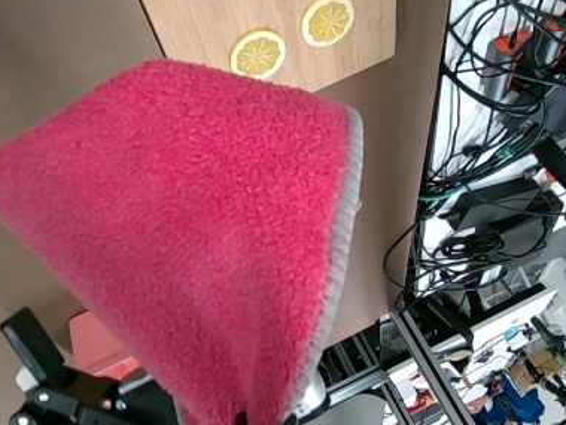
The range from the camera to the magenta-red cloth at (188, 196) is 19.0 centimeters.
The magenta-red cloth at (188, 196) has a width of 10.6 centimeters.
